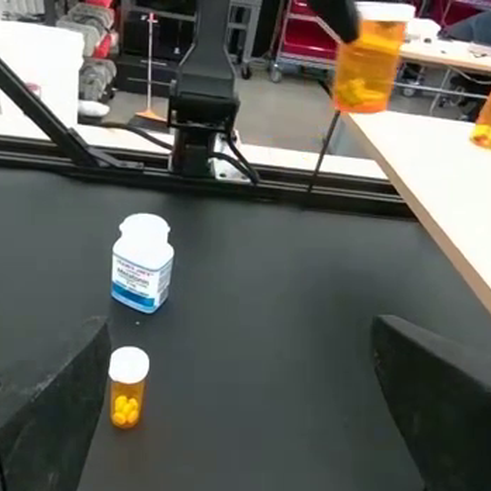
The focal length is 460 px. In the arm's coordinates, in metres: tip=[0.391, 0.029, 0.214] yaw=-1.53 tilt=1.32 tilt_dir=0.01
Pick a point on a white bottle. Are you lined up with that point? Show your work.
White bottle: pixel (141, 263)
Going straight down, the gripper lands: below the image
Offset right in the image ≈ -0.040 m
Offset up in the image ≈ 0.242 m
Image right, in the arm's axes = (cos(yaw), sin(yaw)) = (cos(-1.53), sin(-1.53)) = (0.041, -0.999)
Image up, in the arm's axes = (-sin(yaw), cos(yaw)) = (0.999, 0.041)
Move = offset right × image right + offset up × image up = -0.040 × (0.041, -0.999) + 0.242 × (0.999, 0.041) = (0.240, 0.050) m
Target = tip + move = (0.391, 0.029) + (0.240, 0.050) = (0.631, 0.079) m
Length of the move = √(0.240² + 0.050²) = 0.245 m
Lined up (within 0.02 m)? 0.245 ≥ 0.02, so no
